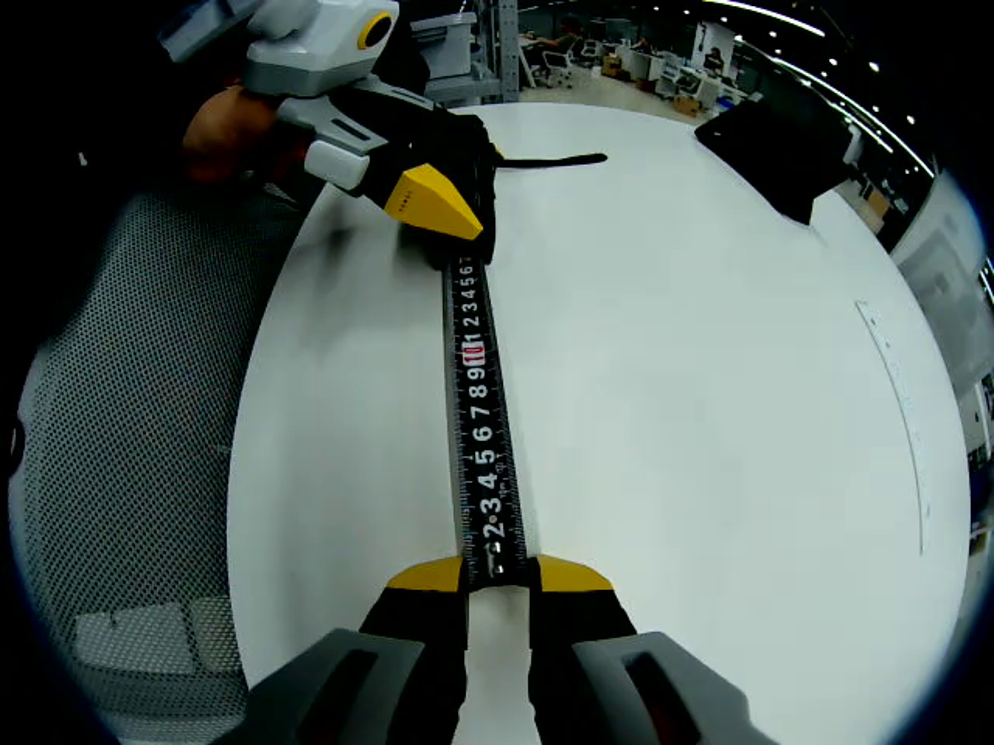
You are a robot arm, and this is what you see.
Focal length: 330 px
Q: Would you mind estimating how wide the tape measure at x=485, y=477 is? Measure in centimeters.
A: 2.2cm
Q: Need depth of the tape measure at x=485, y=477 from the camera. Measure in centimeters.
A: 11.9cm
